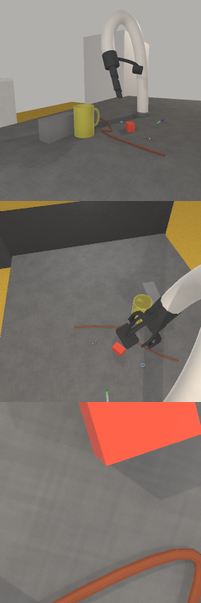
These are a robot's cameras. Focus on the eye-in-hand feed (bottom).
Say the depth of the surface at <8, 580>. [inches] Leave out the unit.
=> 9.8
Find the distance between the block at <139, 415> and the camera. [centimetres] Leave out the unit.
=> 20.8
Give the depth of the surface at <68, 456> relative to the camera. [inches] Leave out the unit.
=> 9.4
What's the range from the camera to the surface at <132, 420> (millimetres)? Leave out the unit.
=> 208
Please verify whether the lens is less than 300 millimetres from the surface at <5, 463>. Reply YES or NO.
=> YES
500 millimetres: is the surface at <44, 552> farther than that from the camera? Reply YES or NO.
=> NO
